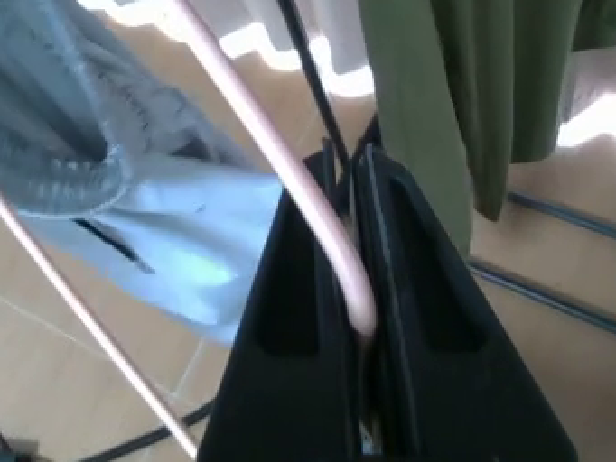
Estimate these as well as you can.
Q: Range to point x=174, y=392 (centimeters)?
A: 116.0
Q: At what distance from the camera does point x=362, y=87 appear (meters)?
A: 1.312
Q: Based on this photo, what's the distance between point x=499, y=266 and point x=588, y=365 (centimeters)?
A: 21.2
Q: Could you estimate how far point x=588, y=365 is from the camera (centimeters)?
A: 96.7
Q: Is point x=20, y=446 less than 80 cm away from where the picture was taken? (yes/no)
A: no
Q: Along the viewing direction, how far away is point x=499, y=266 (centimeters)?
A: 105.7
